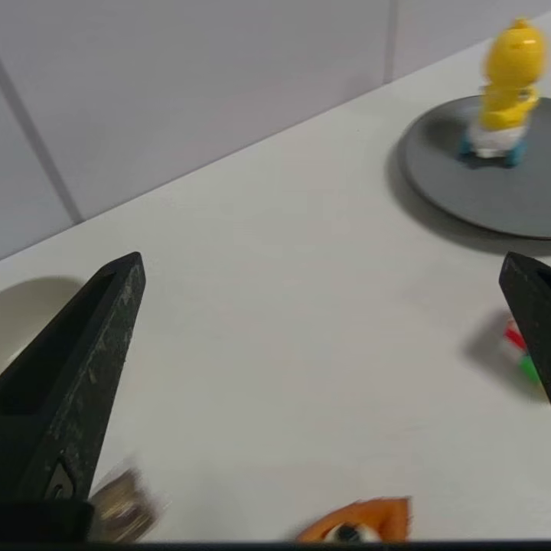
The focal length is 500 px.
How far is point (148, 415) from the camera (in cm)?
35.7
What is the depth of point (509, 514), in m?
0.291
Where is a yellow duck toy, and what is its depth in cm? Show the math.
Position in the image: (518, 52)
Endpoints: (487, 85), (538, 99)
Size in pixels = √((538 - 487)² + (99 - 85)²) = 53 px
Actual size ≈ 4.8 cm
Depth = focal length · actual size / size in pixels = 500 · 4.8 / 53 = 45.3 cm
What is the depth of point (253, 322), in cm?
40.1
